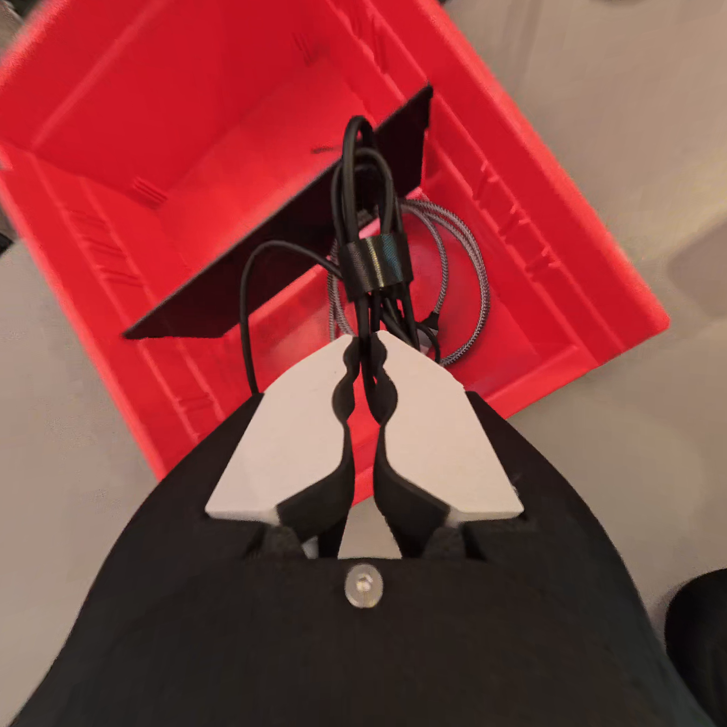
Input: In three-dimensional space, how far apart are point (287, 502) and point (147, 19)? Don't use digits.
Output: two hundred sixty-four millimetres
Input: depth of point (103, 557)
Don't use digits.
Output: three hundred fifty-five millimetres
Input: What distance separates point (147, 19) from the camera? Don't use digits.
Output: one hundred seventy-six millimetres
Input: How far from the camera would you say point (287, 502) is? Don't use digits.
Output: sixty-four millimetres
